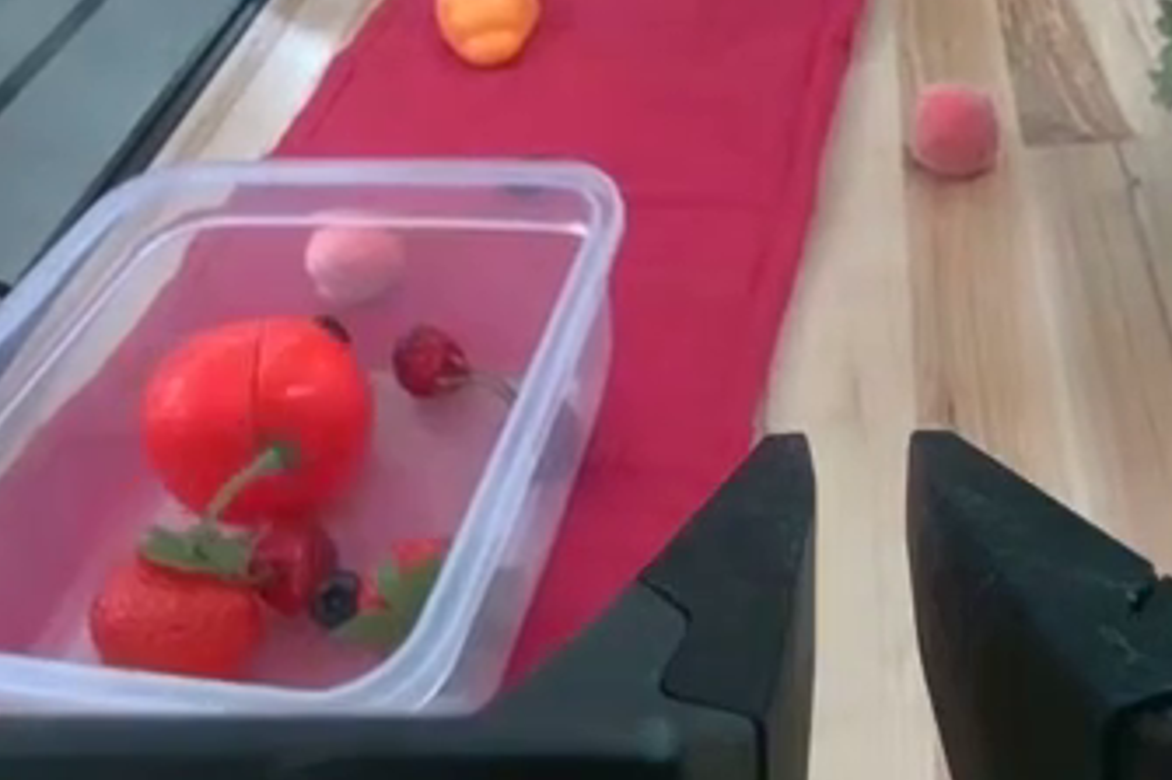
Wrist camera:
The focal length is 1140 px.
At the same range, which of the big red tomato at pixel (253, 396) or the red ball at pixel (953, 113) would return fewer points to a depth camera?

the red ball

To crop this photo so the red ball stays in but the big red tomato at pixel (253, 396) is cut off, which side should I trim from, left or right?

left

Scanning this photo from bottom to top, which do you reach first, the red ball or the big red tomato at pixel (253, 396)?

the big red tomato

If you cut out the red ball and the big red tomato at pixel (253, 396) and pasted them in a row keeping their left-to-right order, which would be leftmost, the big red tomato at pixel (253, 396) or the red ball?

the big red tomato

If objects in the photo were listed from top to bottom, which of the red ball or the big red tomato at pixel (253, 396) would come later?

the big red tomato

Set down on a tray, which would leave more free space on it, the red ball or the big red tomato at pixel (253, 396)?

the red ball

